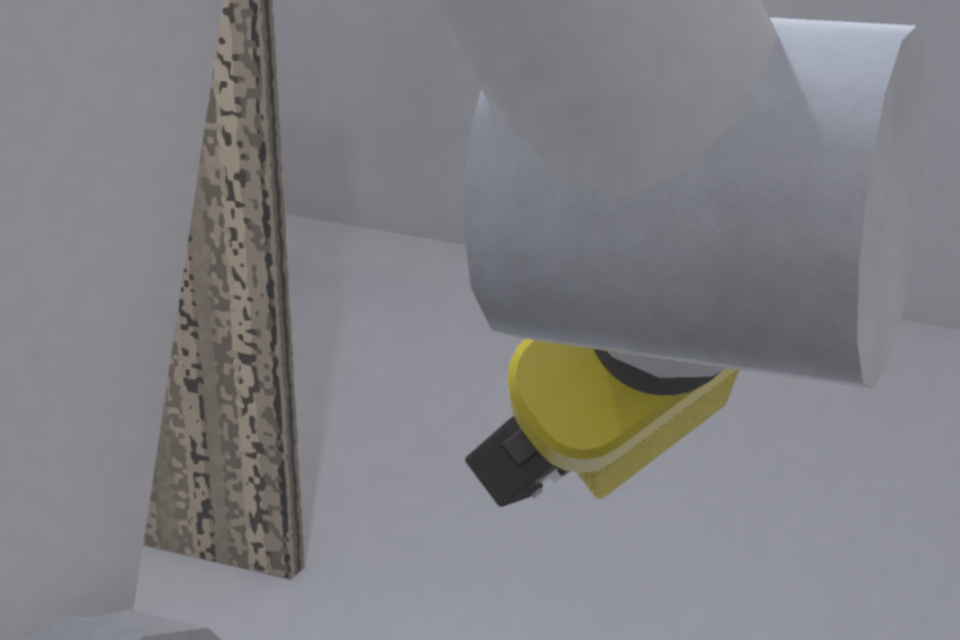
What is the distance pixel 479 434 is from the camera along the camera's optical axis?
3.041 m

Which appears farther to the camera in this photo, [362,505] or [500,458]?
[362,505]

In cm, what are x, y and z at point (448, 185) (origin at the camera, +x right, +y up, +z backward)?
(-8.4, 35.9, -417.9)

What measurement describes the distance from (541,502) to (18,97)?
2565 millimetres

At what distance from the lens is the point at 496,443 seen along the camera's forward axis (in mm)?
547

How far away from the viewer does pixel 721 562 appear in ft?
8.374

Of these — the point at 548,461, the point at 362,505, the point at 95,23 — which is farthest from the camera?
the point at 362,505

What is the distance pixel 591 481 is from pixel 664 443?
6.1cm

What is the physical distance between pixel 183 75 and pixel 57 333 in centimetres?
4.6

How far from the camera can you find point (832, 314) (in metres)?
0.331

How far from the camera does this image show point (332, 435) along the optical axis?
3045 mm

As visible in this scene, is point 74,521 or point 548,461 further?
point 548,461

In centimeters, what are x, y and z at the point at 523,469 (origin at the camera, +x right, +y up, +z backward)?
(1.5, -5.2, -54.3)

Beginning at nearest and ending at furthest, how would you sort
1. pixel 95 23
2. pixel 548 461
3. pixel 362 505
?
pixel 95 23 → pixel 548 461 → pixel 362 505

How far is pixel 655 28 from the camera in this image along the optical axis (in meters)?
0.319

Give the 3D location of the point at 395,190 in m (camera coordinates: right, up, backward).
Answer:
(-0.231, 0.354, -4.277)

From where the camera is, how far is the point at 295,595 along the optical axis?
2.469m

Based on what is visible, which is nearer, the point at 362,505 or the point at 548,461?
the point at 548,461

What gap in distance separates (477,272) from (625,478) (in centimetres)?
33.3

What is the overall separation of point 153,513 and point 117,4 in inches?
95.85

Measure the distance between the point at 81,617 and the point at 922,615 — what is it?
230.6 cm

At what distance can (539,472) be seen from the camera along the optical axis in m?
0.541

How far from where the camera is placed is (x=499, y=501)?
1.801 ft
